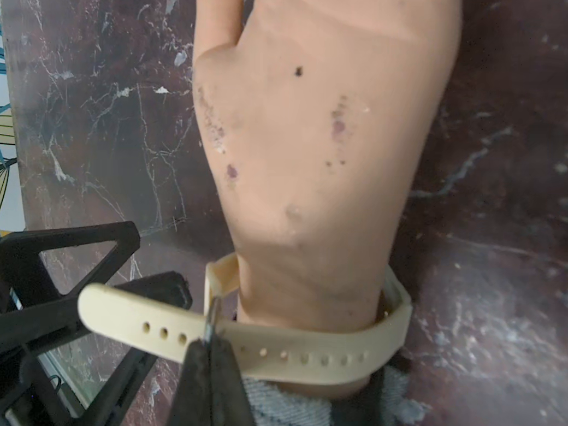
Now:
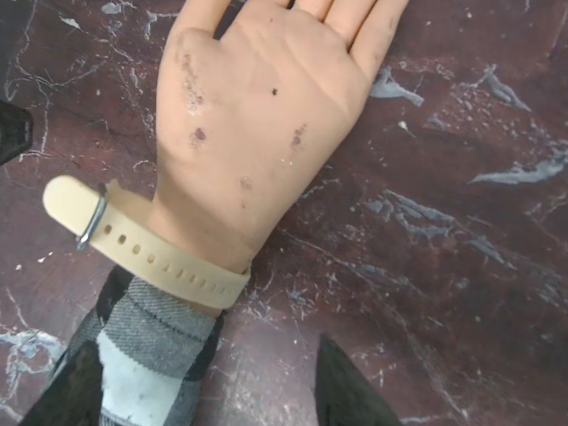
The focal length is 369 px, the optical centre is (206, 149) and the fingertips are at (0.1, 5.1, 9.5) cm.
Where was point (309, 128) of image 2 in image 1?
[353, 98]
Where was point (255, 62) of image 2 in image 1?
[267, 48]
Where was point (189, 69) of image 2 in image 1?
[205, 102]
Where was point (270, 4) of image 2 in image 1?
out of view
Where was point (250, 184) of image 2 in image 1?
[298, 213]
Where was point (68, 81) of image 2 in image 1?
[178, 144]
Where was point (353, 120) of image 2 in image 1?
[440, 37]
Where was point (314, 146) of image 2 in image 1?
[372, 119]
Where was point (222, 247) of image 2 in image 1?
[301, 304]
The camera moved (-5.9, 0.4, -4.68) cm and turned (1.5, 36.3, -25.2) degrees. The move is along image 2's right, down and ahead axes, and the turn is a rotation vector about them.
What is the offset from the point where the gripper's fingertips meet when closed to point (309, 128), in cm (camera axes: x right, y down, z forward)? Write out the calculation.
Same point in image 1: (353, 98)
Lens distortion: small
With the camera's turn undone = (353, 98) rotated by (-1.5, -36.3, 25.2) degrees = (123, 124)
Parallax in x = 123 − 309 = -186 px
Pixels from centre = 123 − 206 = -83 px
Depth = (focal length × move right − pixels from centre × move ahead) ÷ parallax = (369 × (-5.9) − (-83) × (-4.68)) ÷ (-186) = (-2177.1 − 388.44) ÷ (-186) = -2565.54 ÷ (-186) = 13.8 cm
Right of the camera = (x − centre x) × depth ÷ focal length = (309 − 206) × 13.8 ÷ 369 = 3.9 cm
Down from the camera = (y − centre y) × depth ÷ focal length = (128 − 149) × 13.8 ÷ 369 = -0.8 cm
From the fingertips = (right, down, depth) − fingertips = (3.9, -0.8, 13.8) − (0.1, 5.1, 9.5) = (3.8, -5.9, 4.3) cm
If I closed now, would that point be between the fingertips? no
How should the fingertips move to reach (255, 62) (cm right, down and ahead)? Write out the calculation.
Same point in image 1: (267, 48)
Lens distortion: small
With the camera's turn undone = (267, 48) rotated by (-1.5, -36.3, 25.2) degrees = (68, 36)
Parallax in x = 68 − 255 = -187 px
Pixels from centre = 68 − 206 = -138 px
Depth = (focal length × move right − pixels from centre × move ahead) ÷ parallax = (369 × (-5.9) − (-138) × (-4.68)) ÷ (-187) = (-2177.1 − 645.84) ÷ (-187) = -2822.94 ÷ (-187) = 15.1 cm
Right of the camera ≈ 2.0 cm
Down from the camera ≈ -3.3 cm
From the fingertips = (right, down, depth) − fingertips = (2.0, -3.3, 15.1) − (0.1, 5.1, 9.5) = (1.9, -8.4, 5.6) cm
If I closed now, would that point be between the fingertips? no
